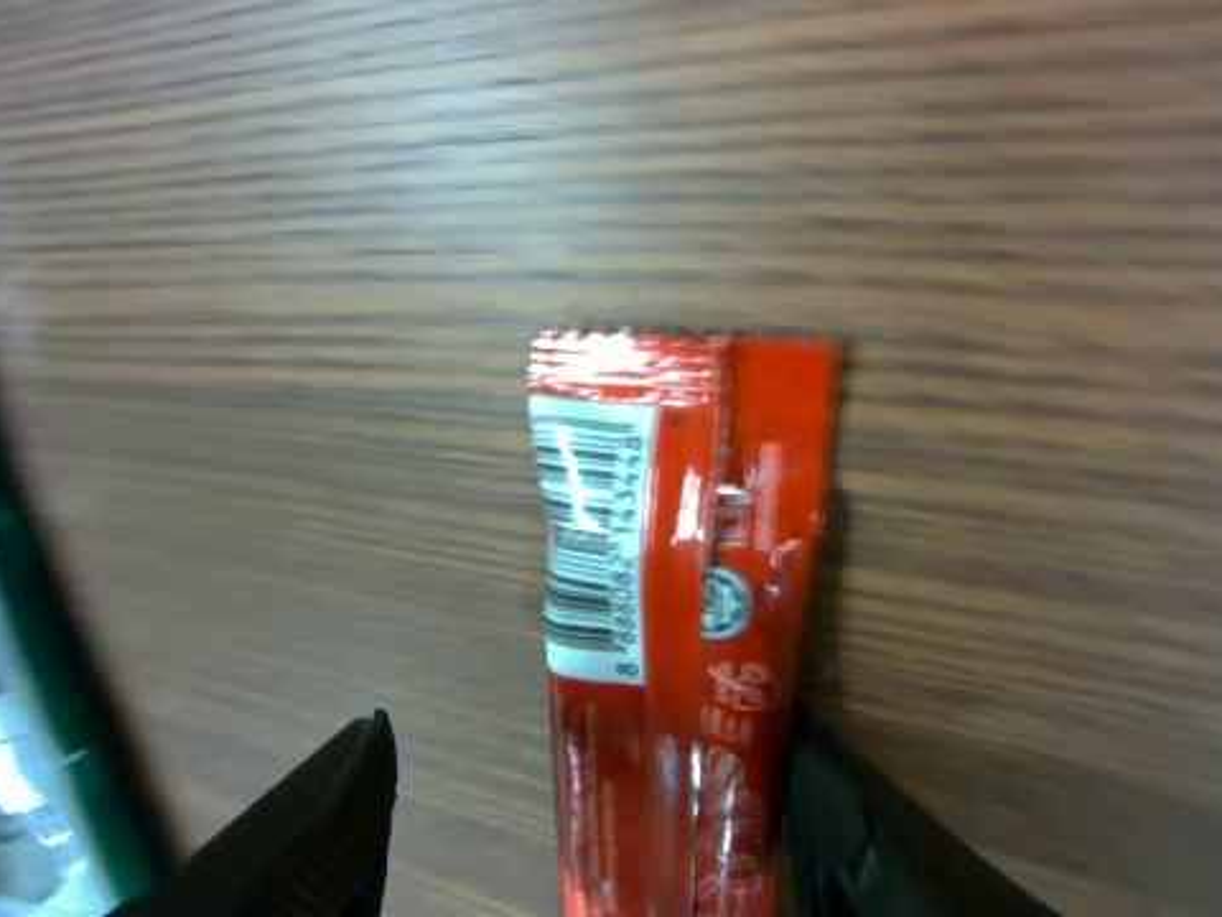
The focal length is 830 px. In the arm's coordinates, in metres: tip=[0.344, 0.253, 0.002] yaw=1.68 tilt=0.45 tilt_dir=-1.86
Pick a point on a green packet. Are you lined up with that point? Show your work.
Green packet: at (47, 824)
Spot straight below the gripper: (588, 758)
Error right in the picture ~ -0.120 m
Error up in the picture ~ -0.053 m
Picture right, in the arm's axes = (cos(yaw), sin(yaw)) = (cos(1.68), sin(1.68)) = (-0.109, 0.994)
Picture up, in the arm's axes = (-sin(yaw), cos(yaw)) = (-0.994, -0.109)
Move = error right * picture right + error up * picture up = -0.120 * (-0.109, 0.994) + (-0.053) * (-0.994, -0.109) = (0.066, -0.114) m
Target = tip + move = (0.344, 0.253) + (0.066, -0.114) = (0.410, 0.139) m
Length of the move = sqrt(0.066**2 + (-0.114)**2) = 0.132 m
Lined up (within 0.02 m)? 0.132 >= 0.02, so no
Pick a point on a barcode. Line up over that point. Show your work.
Barcode: at (594, 436)
Spot straight below the gripper: (588, 758)
Error right in the picture ~ -0.001 m
Error up in the picture ~ 0.037 m
Picture right, in the arm's axes = (cos(yaw), sin(yaw)) = (cos(1.68), sin(1.68)) = (-0.109, 0.994)
Picture up, in the arm's axes = (-sin(yaw), cos(yaw)) = (-0.994, -0.109)
Move = error right * picture right + error up * picture up = -0.001 * (-0.109, 0.994) + 0.037 * (-0.994, -0.109) = (-0.037, -0.005) m
Target = tip + move = (0.344, 0.253) + (-0.037, -0.005) = (0.307, 0.248) m
Length of the move = sqrt((-0.037)**2 + (-0.005)**2) = 0.037 m
Already lined up (within 0.02 m)? 0.037 >= 0.02, so no
